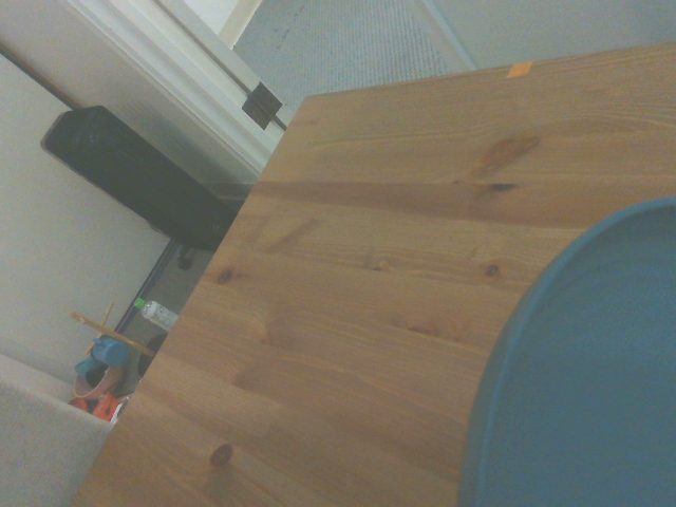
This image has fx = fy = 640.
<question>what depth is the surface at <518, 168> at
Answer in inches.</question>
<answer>20.7</answer>
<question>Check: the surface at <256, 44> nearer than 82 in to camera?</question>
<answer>Nope</answer>
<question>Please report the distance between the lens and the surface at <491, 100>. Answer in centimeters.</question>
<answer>59.2</answer>
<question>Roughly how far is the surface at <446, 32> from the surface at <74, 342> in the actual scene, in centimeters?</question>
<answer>195.5</answer>
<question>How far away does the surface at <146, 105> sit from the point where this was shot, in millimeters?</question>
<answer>2128</answer>
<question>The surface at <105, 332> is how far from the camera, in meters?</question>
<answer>2.156</answer>
